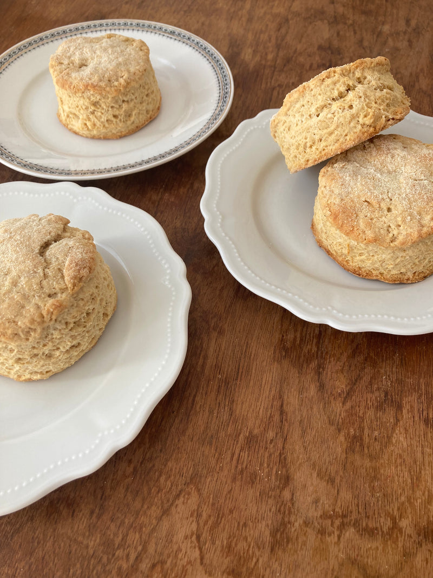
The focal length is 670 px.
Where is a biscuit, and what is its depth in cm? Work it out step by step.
Position in the image: (337, 111)
Edges: (278, 144), (395, 80)
Apparent span = sqrt((395 - 278)^2 + (144 - 80)^2) = 133 px
Physical span ≈ 6.9 cm
Distance = focal length * physical span / apparent span = 670 * 6.9 / 133 = 34.8 cm
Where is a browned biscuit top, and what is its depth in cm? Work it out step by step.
Position in the image: (99, 63)
Edges: (50, 68), (148, 58)
Apparent span = sqrt((148 - 50)^2 + (68 - 58)^2) = 99 px
Physical span ≈ 6.1 cm
Distance = focal length * physical span / apparent span = 670 * 6.1 / 99 = 41.3 cm
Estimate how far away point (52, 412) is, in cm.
31.3
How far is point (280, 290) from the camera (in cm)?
33.8
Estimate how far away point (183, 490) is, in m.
0.304
